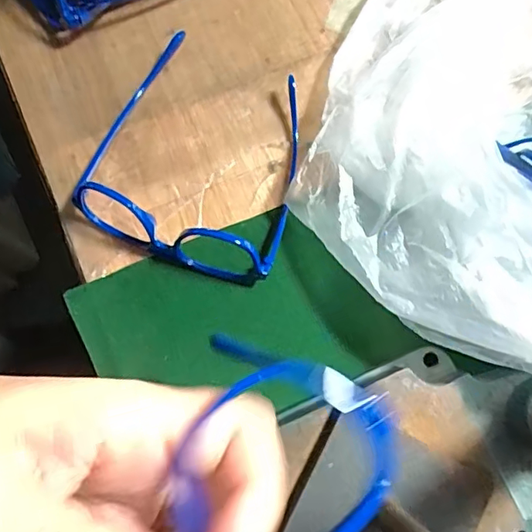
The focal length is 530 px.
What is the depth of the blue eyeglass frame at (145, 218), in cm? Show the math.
Edge pixels: (291, 75), (208, 276)
Real span ≈ 13.3 cm
Span in the image = sqrt((291 - 208)^2 + (276 - 75)^2) = 217 px
Distance from the camera = focal length * real span / span in the image = 530 * 13.3 / 217 = 32.5 cm
